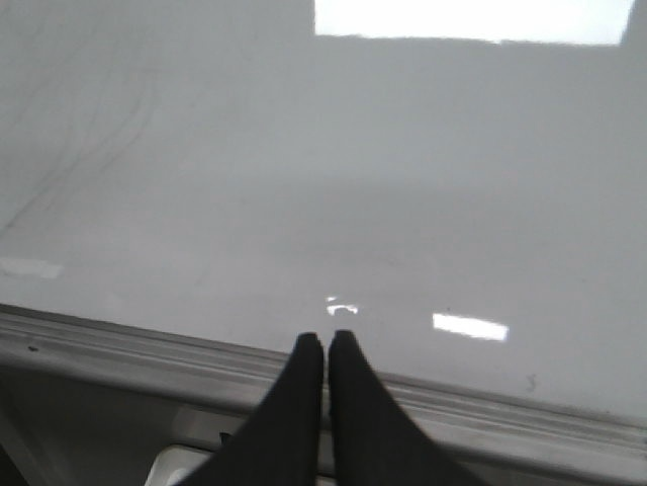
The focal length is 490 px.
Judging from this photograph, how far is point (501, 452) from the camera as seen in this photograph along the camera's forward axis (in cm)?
15.0

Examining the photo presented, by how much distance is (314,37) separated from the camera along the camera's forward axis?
172 mm

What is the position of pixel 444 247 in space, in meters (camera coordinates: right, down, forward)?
(0.038, 0.005, 0.160)

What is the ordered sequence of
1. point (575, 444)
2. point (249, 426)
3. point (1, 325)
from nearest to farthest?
point (249, 426)
point (575, 444)
point (1, 325)

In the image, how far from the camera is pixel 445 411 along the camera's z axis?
15.3 centimetres

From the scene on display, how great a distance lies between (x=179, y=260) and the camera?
0.171 meters

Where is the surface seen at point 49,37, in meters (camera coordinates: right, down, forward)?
(-0.104, -0.072, 0.186)

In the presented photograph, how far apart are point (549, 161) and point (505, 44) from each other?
1.62 inches

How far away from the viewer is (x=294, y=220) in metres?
0.167

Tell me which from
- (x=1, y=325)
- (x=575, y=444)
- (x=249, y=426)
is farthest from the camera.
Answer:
(x=1, y=325)

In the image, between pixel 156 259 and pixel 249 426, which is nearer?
pixel 249 426

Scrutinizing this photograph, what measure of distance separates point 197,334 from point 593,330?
12.5 cm

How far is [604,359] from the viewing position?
0.151m

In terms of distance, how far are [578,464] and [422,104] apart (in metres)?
0.120

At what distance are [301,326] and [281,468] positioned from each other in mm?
95

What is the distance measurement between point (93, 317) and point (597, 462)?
6.51 inches

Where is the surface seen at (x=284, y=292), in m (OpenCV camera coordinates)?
(-0.014, 0.020, 0.165)

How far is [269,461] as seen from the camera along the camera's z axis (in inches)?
2.71

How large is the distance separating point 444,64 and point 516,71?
0.023m

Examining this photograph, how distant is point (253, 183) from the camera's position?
17.1 centimetres

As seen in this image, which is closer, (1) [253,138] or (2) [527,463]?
(2) [527,463]

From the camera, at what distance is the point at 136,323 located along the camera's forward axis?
0.168 m

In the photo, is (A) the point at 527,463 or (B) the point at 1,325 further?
(B) the point at 1,325
